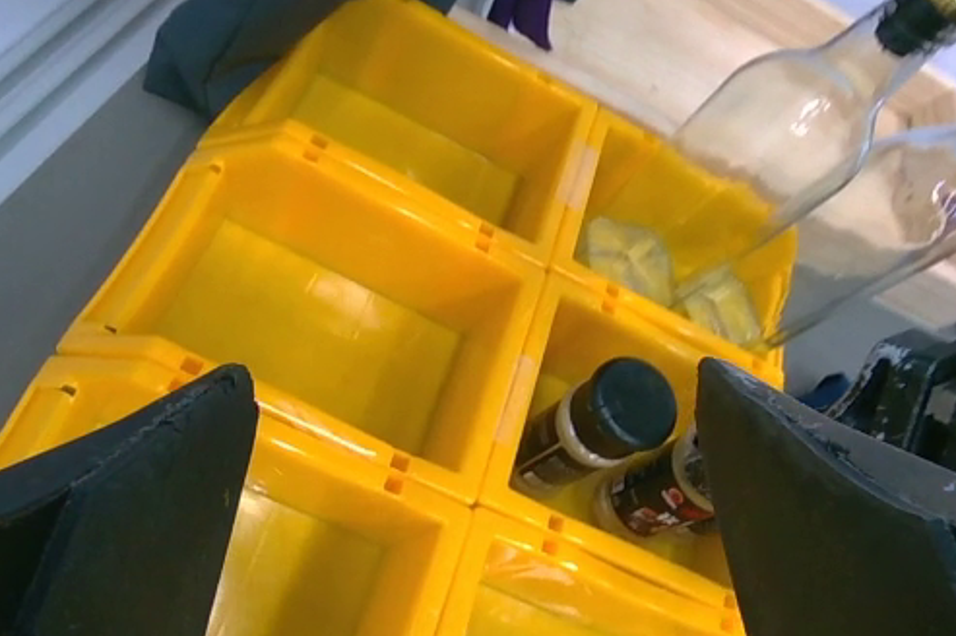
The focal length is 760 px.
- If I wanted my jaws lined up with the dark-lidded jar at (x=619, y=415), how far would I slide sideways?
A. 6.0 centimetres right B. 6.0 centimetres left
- A. 6.0 centimetres right
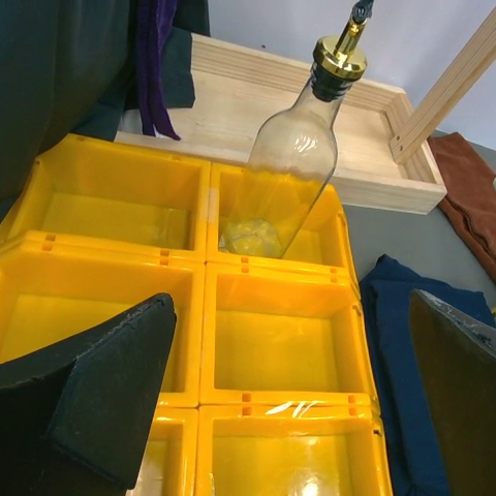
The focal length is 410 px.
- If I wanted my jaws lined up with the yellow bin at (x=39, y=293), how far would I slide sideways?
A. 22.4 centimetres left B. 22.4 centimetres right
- A. 22.4 centimetres left
